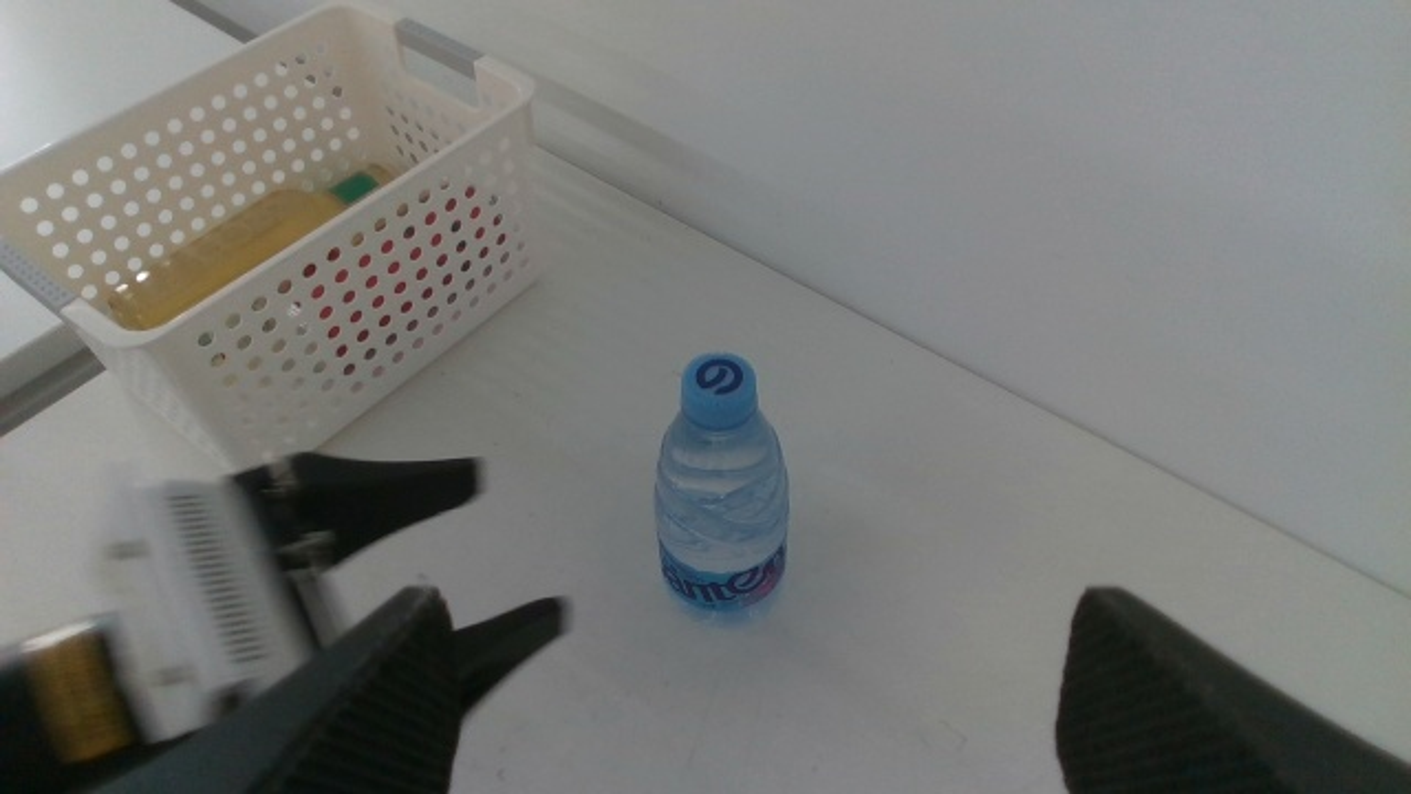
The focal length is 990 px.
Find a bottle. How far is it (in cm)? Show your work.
Pixel: (722, 477)
Endpoints: (655, 484), (788, 484)
Size in the image = 788 − 655 = 133 px
Real size ≈ 5.9 cm
Distance from the camera = focal length × real size ÷ size in the image = 990 × 5.9 ÷ 133 = 43.9 cm
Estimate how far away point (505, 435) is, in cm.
59.1
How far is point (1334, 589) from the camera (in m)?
0.52
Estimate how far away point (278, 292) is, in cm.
48.1
